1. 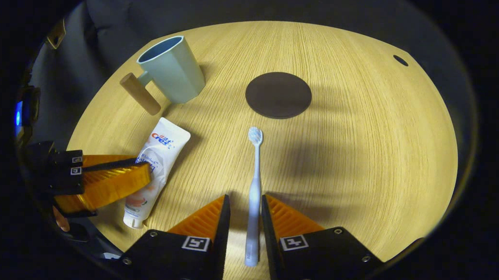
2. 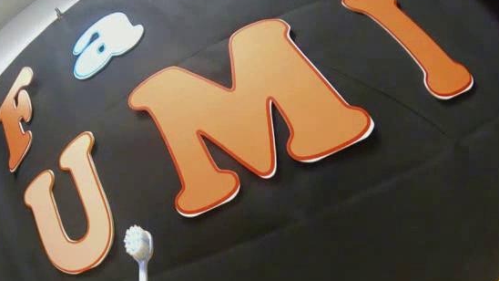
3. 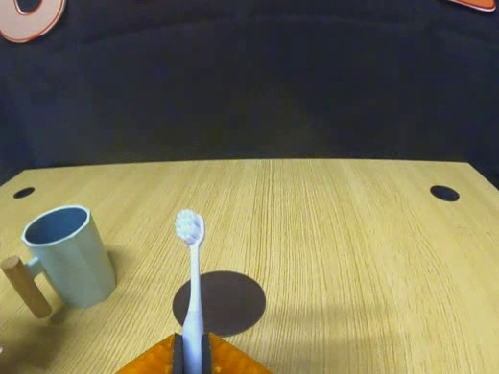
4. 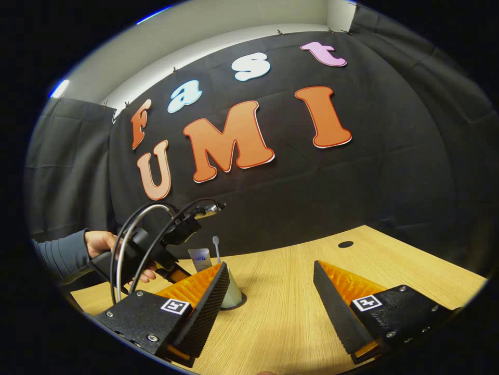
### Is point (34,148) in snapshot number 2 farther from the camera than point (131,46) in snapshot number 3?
yes

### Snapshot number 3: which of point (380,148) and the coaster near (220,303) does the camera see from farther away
point (380,148)

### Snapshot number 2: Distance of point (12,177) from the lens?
about 0.686 m

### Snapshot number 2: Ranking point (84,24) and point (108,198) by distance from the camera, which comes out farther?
point (84,24)

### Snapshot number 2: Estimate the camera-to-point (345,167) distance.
about 0.439 m

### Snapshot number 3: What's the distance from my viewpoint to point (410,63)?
about 0.420 m

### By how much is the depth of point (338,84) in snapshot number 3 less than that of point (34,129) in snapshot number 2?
0.208 m

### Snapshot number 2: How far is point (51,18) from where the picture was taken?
about 0.906 m

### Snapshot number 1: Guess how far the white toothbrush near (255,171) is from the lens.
about 0.144 m

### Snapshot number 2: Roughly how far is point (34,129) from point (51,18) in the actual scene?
about 0.615 m

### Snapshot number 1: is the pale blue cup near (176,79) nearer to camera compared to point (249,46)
yes

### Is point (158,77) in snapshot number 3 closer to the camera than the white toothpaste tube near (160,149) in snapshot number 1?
no

